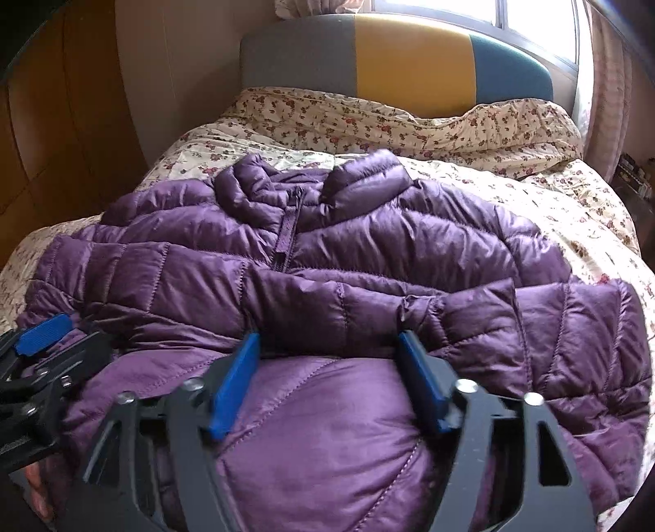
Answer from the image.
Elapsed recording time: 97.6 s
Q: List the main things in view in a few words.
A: Jacket, floral bedding, headboard, window, curtains, grippers.
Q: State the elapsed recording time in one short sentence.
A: The elapsed recording time is 97.6 s.
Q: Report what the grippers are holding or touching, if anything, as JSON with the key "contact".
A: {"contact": "purple padded jacket"}
Q: How much more distant from the viewpoint is the point at 407,99 than the purple puffer jacket at 368,254? Give it in centimetres. Digits only.
A: 43.0
Q: If you stretched a string from the point at 364,429 straight to the point at 381,230, how long would it be? Give it in centimetres. Digits only.
A: 12.2
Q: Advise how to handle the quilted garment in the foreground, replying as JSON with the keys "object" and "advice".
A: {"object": "quilted garment", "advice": "Pinch the fabric gently, keep the zip clear of the jaws, and lift slowly so the padded material does not snag or tear."}
